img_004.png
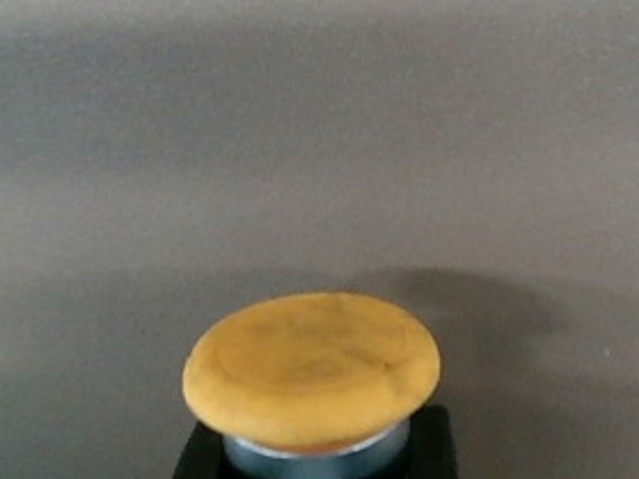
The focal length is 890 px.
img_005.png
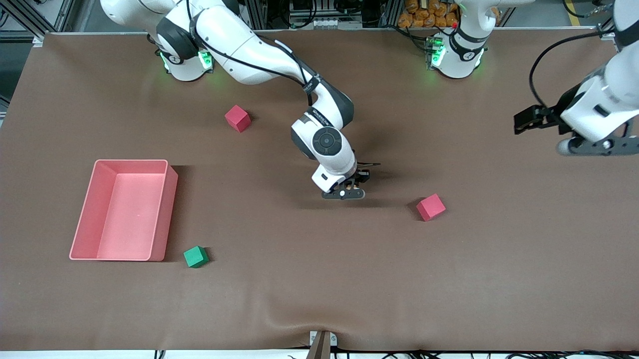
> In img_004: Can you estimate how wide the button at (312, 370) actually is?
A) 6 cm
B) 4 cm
B)
